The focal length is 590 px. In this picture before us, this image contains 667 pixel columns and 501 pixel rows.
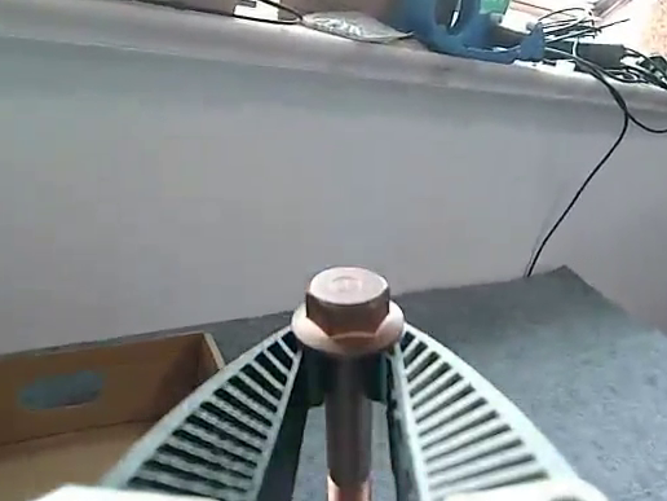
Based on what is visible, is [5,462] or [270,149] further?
[270,149]

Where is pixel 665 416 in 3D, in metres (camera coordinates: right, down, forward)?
(0.310, 0.155, 0.542)

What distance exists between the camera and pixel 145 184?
46.1cm

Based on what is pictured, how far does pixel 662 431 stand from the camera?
1.704ft

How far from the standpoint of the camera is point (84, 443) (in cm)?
39.3

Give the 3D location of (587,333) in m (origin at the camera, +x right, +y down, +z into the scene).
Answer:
(0.290, 0.094, 0.662)

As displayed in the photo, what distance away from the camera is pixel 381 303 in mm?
114

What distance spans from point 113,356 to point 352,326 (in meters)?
0.32

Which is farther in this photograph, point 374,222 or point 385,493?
point 374,222

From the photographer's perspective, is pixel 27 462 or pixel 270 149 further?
pixel 270 149

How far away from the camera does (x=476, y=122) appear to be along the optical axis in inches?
23.62

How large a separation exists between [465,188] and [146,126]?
0.34 meters

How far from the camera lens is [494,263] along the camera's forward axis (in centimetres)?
71.0

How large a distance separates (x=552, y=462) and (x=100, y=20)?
1.198ft

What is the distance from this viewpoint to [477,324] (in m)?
0.63

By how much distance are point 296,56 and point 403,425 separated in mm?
390

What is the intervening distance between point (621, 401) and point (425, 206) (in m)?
0.27

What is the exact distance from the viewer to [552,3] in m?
0.82

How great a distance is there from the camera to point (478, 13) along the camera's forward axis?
0.53 meters

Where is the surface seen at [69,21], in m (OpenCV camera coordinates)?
(-0.156, -0.135, 0.350)

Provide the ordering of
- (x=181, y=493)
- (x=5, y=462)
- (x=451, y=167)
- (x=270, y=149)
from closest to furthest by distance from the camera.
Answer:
(x=181, y=493) < (x=5, y=462) < (x=270, y=149) < (x=451, y=167)

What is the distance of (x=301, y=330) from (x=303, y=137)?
16.20 inches

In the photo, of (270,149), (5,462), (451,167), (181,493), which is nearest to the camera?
(181,493)
